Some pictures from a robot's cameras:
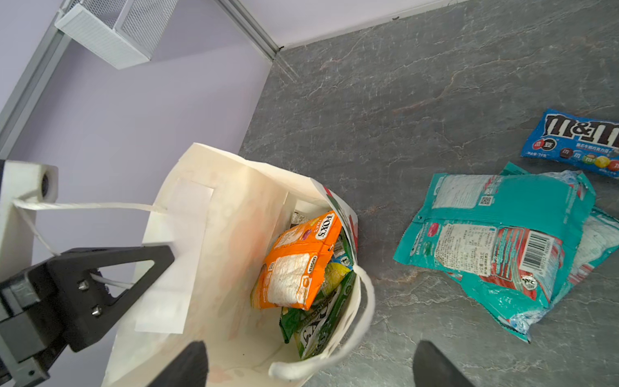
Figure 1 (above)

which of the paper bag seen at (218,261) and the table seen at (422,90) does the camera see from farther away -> the table
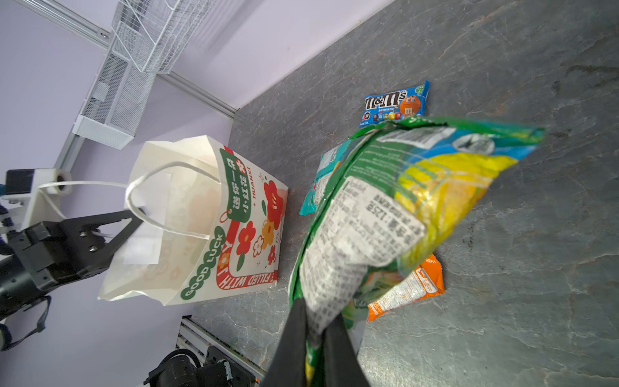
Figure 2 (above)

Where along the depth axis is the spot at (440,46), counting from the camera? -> 356 millimetres
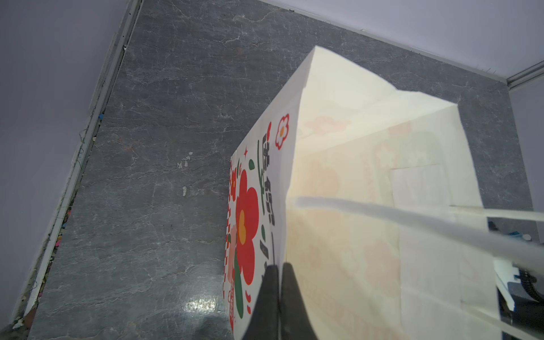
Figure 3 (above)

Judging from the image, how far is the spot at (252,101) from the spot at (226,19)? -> 204 millimetres
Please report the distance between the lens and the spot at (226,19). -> 456 millimetres
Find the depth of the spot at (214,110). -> 402 millimetres
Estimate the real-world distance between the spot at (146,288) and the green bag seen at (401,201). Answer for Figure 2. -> 351 millimetres
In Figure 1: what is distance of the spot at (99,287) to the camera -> 220 millimetres
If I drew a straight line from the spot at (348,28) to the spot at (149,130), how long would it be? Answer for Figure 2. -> 670 millimetres
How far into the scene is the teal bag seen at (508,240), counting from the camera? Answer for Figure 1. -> 262 millimetres
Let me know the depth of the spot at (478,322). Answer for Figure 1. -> 314 millimetres
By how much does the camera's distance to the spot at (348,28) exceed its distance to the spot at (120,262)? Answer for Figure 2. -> 241 millimetres
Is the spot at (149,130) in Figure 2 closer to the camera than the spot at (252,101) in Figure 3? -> no
